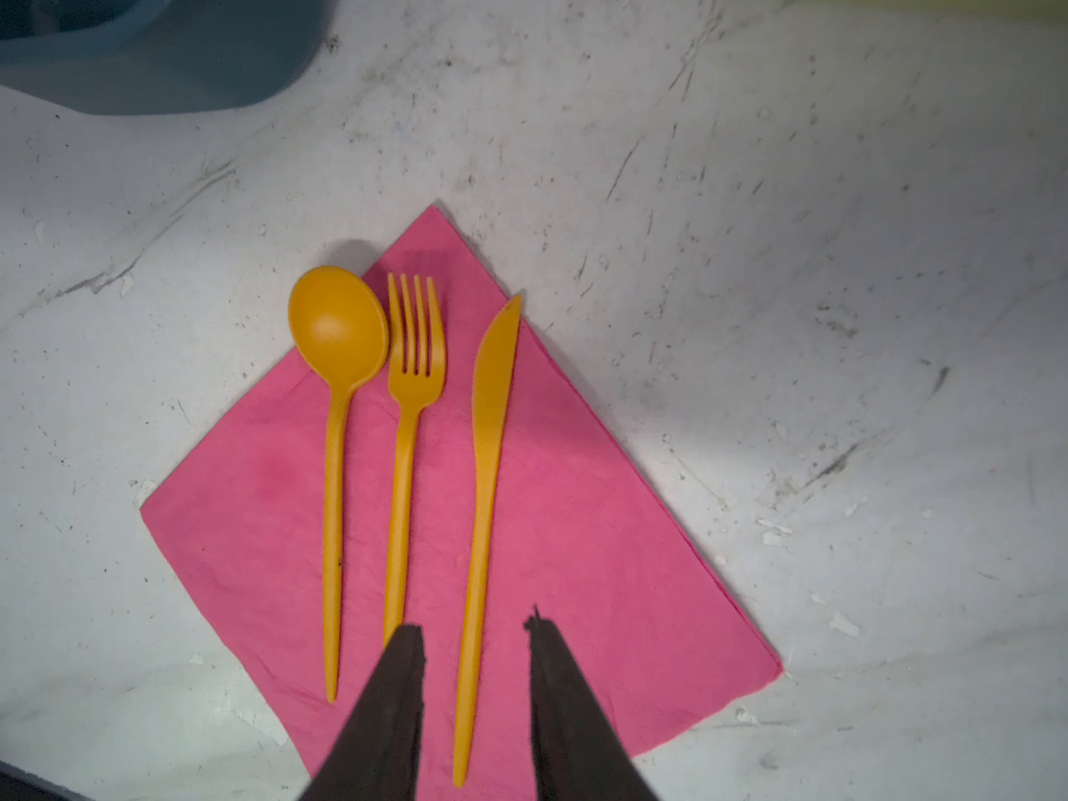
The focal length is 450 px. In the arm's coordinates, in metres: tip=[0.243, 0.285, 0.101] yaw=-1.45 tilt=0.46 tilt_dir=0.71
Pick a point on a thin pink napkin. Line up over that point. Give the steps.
Thin pink napkin: at (595, 557)
Spot straight below the gripper: (522, 507)
Error right in the image ≈ 0.027 m
Error up in the image ≈ -0.015 m
Image right, in the arm's axes = (cos(yaw), sin(yaw)) = (cos(-1.45), sin(-1.45)) = (0.121, -0.993)
Image up, in the arm's axes = (-sin(yaw), cos(yaw)) = (0.993, 0.121)
Move = error right * image right + error up * image up = 0.027 * (0.121, -0.993) + (-0.015) * (0.993, 0.121) = (-0.012, -0.029) m
Target = tip + move = (0.243, 0.285) + (-0.012, -0.029) = (0.231, 0.256) m
Distance to move = sqrt((-0.012)^2 + (-0.029)^2) = 0.031 m
Lined up before moving (within 0.02 m)? 0.031 >= 0.02, so no
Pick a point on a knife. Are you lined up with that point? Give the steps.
Knife: at (493, 365)
Spot straight below the gripper: (522, 507)
Error right in the image ≈ -0.011 m
Error up in the image ≈ 0.051 m
Image right, in the arm's axes = (cos(yaw), sin(yaw)) = (cos(-1.45), sin(-1.45)) = (0.121, -0.993)
Image up, in the arm's axes = (-sin(yaw), cos(yaw)) = (0.993, 0.121)
Move = error right * image right + error up * image up = -0.011 * (0.121, -0.993) + 0.051 * (0.993, 0.121) = (0.049, 0.017) m
Target = tip + move = (0.243, 0.285) + (0.049, 0.017) = (0.292, 0.302) m
Distance to move = sqrt(0.049^2 + 0.017^2) = 0.052 m
Lined up (within 0.02 m)? 0.052 >= 0.02, so no
